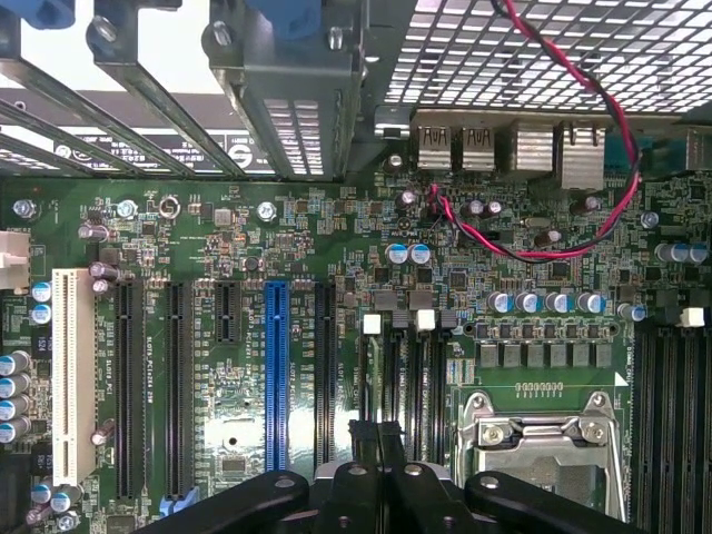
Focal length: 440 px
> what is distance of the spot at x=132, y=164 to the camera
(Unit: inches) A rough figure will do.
I'd estimate 6 in.
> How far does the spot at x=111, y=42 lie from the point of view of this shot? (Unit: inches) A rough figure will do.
Around 3 in.
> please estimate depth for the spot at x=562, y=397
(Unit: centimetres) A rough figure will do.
Looks like 20 cm.
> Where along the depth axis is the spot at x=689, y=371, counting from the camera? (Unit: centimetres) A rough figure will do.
Around 20 cm.
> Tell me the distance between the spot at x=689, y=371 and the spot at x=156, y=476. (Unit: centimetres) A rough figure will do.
The distance is about 24 cm.
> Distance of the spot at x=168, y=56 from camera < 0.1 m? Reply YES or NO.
YES
